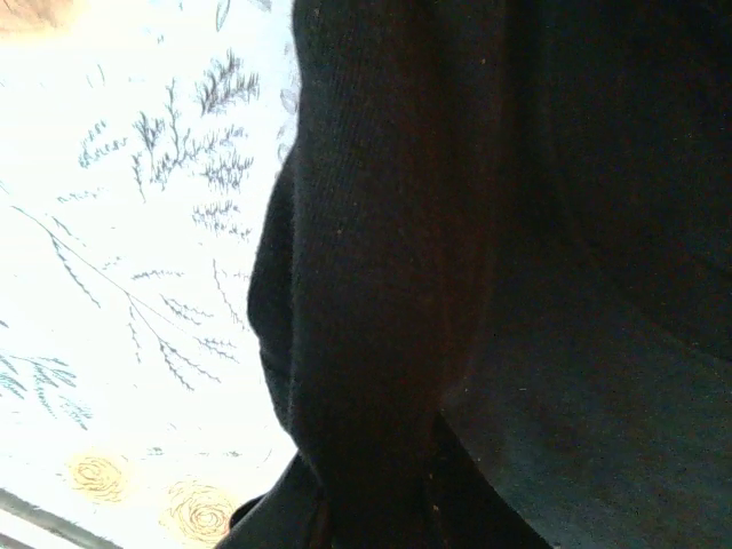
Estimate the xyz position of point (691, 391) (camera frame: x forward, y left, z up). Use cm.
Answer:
(15.1, -11.1, -3.9)

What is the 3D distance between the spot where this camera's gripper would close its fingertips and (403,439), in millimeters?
23

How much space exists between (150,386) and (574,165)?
5.95 inches

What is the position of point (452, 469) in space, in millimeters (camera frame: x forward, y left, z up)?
(64, -12, -28)

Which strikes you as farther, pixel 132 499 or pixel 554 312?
pixel 132 499

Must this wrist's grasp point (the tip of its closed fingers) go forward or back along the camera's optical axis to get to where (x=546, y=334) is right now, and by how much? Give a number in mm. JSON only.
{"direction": "forward", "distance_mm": 46}

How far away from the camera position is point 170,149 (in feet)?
0.417

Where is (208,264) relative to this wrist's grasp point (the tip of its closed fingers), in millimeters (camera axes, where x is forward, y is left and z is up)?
(41, 51, 36)

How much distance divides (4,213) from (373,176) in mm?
124

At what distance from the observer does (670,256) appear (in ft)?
0.446

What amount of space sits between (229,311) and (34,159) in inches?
2.77

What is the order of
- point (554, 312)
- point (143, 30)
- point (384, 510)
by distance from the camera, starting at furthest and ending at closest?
1. point (554, 312)
2. point (143, 30)
3. point (384, 510)

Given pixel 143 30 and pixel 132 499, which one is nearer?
pixel 143 30

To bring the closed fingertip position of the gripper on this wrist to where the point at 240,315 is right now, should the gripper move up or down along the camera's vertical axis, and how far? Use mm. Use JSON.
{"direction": "up", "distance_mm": 21}

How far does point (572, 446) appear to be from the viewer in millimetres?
155

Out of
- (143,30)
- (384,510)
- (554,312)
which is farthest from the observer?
(554,312)

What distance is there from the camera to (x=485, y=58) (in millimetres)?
108

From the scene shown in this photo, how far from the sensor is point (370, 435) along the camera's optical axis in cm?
7.3

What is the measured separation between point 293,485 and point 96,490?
14.3 cm

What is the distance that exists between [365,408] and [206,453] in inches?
4.30

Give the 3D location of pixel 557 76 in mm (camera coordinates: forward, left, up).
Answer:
(121, -52, 55)

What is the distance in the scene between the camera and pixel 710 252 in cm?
13.5

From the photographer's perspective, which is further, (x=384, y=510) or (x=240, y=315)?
(x=240, y=315)

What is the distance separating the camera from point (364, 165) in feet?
0.247

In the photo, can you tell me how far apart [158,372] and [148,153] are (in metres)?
0.070

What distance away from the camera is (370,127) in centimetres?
7.6

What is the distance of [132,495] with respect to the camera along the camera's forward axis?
0.163 meters
